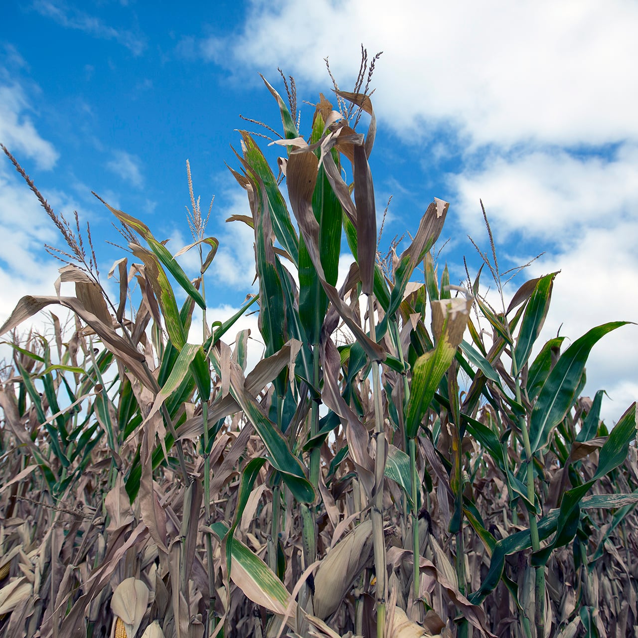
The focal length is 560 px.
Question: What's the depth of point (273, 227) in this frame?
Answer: Close to 133.4 cm.

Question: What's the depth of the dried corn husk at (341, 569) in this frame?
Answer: Close to 111.3 cm.

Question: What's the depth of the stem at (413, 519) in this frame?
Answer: Close to 120.1 cm.

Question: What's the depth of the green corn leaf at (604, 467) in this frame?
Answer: Close to 134.5 cm.

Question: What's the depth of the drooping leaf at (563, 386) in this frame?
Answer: Close to 146.2 cm.

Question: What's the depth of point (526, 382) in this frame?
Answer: Close to 154.6 cm.

